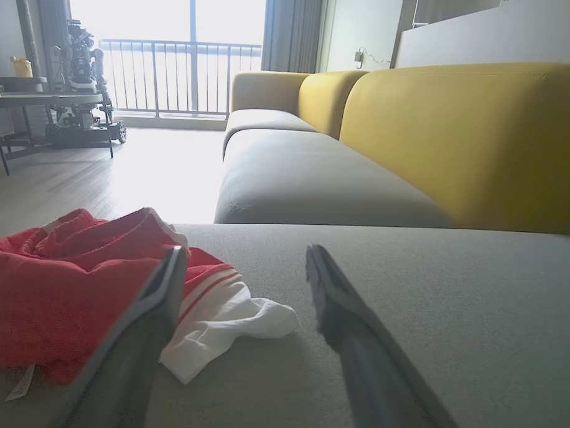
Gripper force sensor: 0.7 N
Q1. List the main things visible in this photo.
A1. A crumpled piece of clothing, a sofa, two gripper fingers, a table, a wheeled machine, curtains and a balcony railing are in view.

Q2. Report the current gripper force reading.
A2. 0.7 N

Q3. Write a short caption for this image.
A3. Gripper over a red and white garment on a sofa

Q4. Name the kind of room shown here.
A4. A bright living room

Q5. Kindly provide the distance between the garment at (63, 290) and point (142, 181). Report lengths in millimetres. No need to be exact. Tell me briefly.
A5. Approximately 1681 mm.

